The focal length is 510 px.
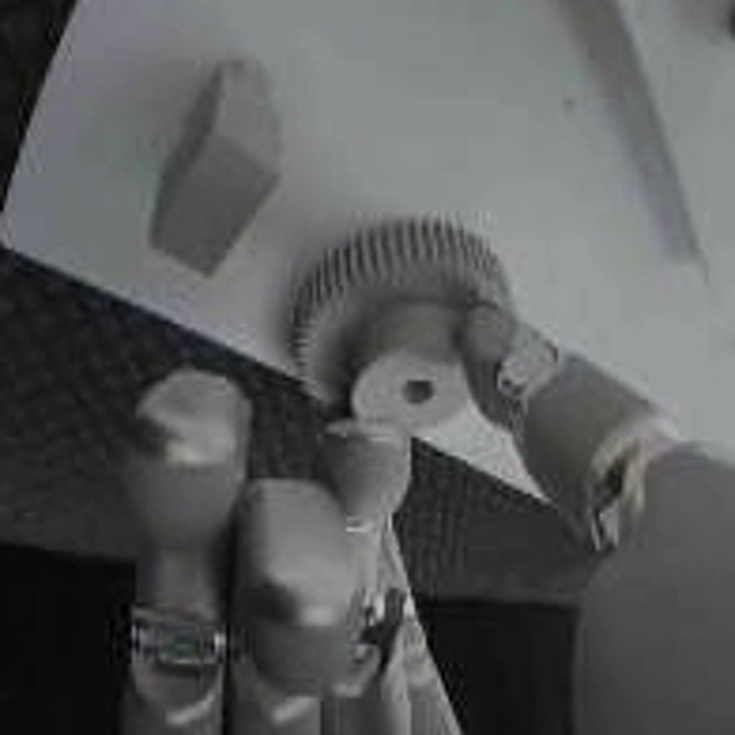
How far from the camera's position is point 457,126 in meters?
0.105

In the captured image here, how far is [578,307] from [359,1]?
0.100 meters

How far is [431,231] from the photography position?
4.72 inches

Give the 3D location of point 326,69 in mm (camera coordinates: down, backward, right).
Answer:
(-45, -93, -9)

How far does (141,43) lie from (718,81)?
4.23 inches

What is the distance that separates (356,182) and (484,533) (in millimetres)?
223

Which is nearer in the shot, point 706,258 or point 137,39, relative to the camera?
point 137,39

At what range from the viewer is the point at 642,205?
122mm

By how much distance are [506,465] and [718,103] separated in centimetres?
15.8

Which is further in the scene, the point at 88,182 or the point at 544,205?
the point at 544,205

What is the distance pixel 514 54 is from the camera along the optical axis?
0.309 ft

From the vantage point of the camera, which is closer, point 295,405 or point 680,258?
point 680,258

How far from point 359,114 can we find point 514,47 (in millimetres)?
32

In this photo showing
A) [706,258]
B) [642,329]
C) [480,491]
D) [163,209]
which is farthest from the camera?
[480,491]

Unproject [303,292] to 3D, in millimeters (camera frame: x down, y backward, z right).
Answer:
(-15, -129, -16)

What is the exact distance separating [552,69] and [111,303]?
4.41 inches

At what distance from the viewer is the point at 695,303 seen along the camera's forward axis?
15.4cm

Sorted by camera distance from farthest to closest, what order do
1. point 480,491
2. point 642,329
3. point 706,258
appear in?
point 480,491
point 642,329
point 706,258

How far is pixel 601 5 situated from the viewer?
8.6cm

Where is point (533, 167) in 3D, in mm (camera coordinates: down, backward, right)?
(-39, -113, 37)

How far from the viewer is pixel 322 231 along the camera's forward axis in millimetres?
119

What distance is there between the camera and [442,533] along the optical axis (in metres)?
0.277

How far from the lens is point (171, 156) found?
0.336ft
